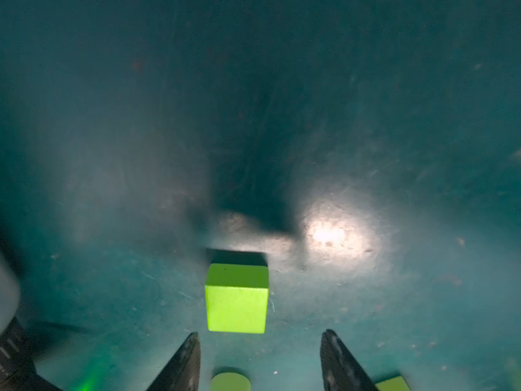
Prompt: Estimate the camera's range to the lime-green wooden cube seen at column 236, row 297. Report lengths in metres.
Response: Roughly 0.102 metres from the viewpoint.

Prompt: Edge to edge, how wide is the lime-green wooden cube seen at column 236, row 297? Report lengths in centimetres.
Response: Maybe 2.9 centimetres.

